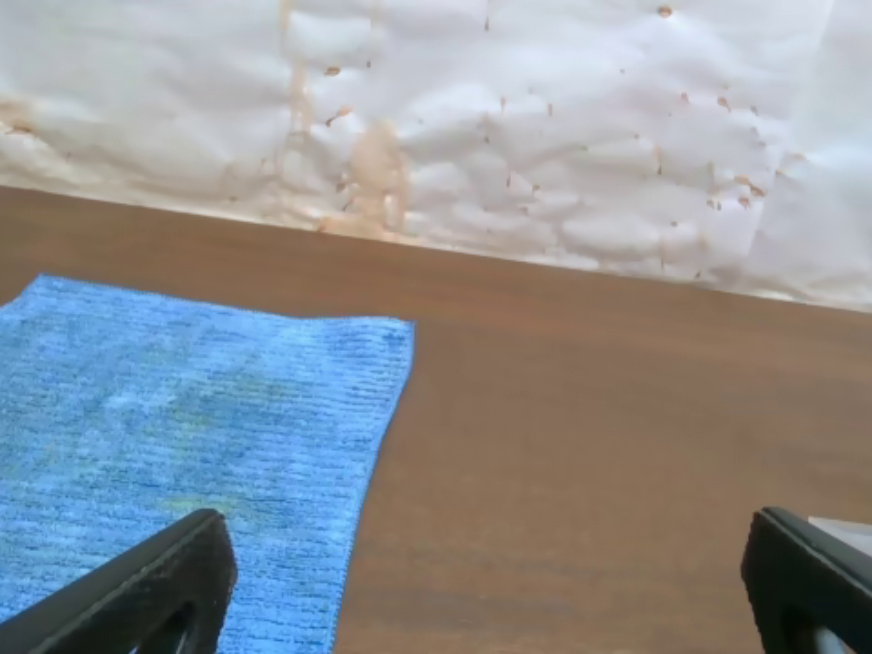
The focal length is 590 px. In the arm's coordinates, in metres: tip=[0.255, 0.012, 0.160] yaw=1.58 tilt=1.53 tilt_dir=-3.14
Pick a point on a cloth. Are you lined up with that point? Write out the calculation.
Cloth: at (117, 407)
Where the gripper would land if lowered vertically: below the image
Offset right in the image ≈ -0.199 m
Offset up in the image ≈ 0.192 m
Image right, in the arm's axes = (cos(yaw), sin(yaw)) = (cos(1.58), sin(1.58)) = (-0.009, 1.000)
Image up, in the arm's axes = (-sin(yaw), cos(yaw)) = (-1.000, -0.009)
Move = offset right × image right + offset up × image up = -0.199 × (-0.009, 1.000) + 0.192 × (-1.000, -0.009) = (-0.190, -0.201) m
New position = tip + move = (0.255, 0.012) + (-0.190, -0.201) = (0.065, -0.189) m
Distance to move = √((-0.190)² + (-0.201)²) = 0.277 m
Lined up (within 0.02 m)? 0.277 ≥ 0.02, so no
